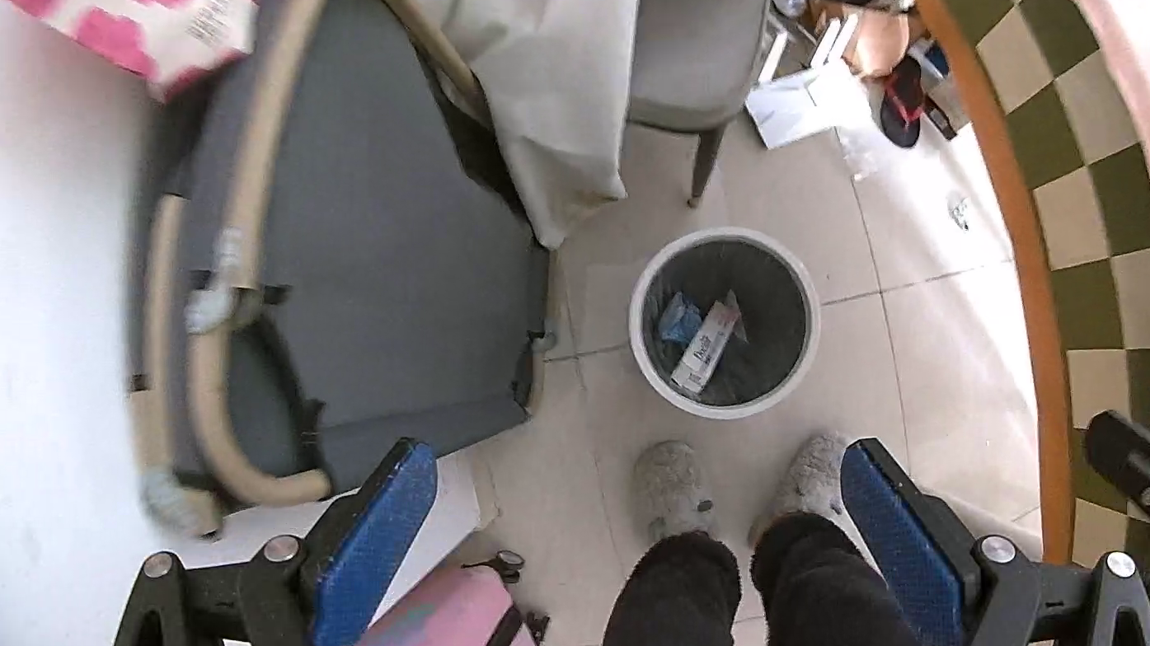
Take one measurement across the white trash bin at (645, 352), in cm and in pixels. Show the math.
Actual size: about 24.8 cm
Opposite edges: (628, 323), (817, 323)
Size in pixels = 817 - 628 = 189 px
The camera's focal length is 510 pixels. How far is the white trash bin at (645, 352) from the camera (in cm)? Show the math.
Distance = focal length * actual size / size in pixels = 510 * 24.8 / 189 = 66.9 cm
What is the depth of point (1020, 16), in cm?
28.5
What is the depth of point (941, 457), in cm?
85.3
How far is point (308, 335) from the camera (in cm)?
29.5
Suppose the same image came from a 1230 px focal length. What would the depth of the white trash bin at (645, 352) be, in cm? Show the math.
Distance = focal length * actual size / size in pixels = 1230 * 24.8 / 189 = 161.4 cm
